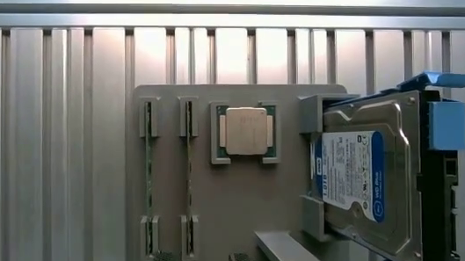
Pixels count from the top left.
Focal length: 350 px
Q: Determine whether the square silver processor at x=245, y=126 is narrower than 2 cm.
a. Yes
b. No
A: b.
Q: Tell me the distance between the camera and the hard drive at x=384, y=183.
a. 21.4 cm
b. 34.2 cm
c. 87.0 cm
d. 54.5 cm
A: a.
